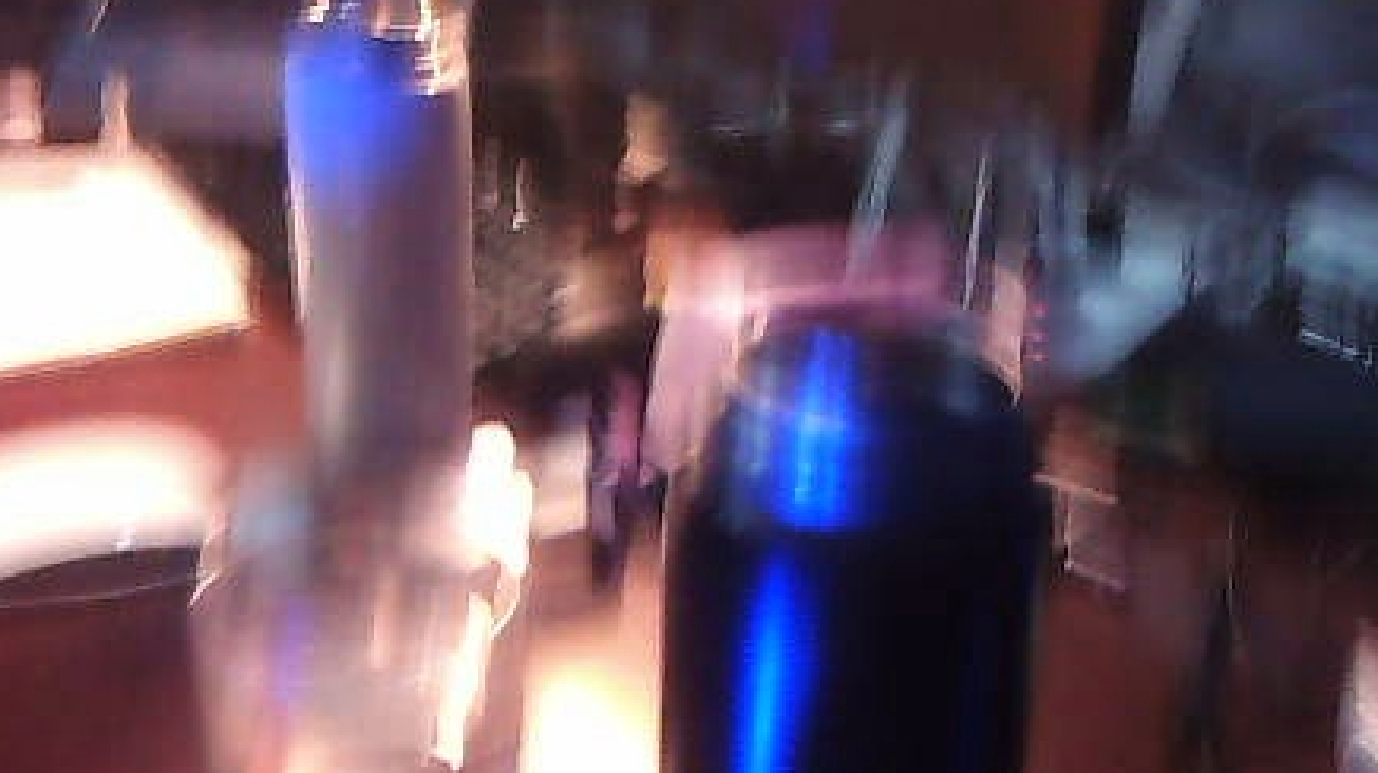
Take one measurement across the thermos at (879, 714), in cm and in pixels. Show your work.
Actual size ~ 5.7 cm
Opposite edges: (666, 697), (1025, 726)
Apparent size = sqrt((1025 - 666)**2 + (726 - 697)**2) = 360 px
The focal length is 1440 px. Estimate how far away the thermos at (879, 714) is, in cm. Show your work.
Depth = focal length * actual size / apparent size = 1440 * 5.7 / 360 = 22.8 cm
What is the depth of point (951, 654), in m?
0.21
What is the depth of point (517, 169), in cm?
90.8
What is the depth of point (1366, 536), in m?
0.60
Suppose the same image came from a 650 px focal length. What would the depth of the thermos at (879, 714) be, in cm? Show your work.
Depth = focal length * actual size / apparent size = 650 * 5.7 / 360 = 10.3 cm
